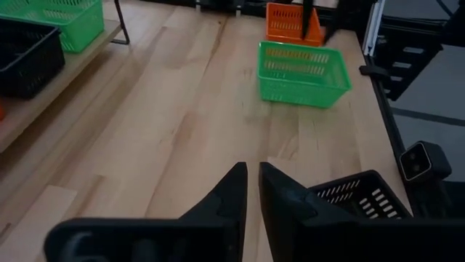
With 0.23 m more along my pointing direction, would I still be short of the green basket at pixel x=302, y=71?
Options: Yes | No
Yes
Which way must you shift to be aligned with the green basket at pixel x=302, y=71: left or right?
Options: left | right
right
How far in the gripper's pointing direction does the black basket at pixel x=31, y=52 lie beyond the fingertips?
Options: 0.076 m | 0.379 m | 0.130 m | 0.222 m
0.222 m
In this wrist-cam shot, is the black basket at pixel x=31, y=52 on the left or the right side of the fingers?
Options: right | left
left
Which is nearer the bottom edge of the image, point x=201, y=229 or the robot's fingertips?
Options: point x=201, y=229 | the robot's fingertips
point x=201, y=229
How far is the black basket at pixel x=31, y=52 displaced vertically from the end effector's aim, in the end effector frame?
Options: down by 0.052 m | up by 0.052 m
up by 0.052 m
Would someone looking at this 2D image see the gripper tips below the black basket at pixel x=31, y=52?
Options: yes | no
yes
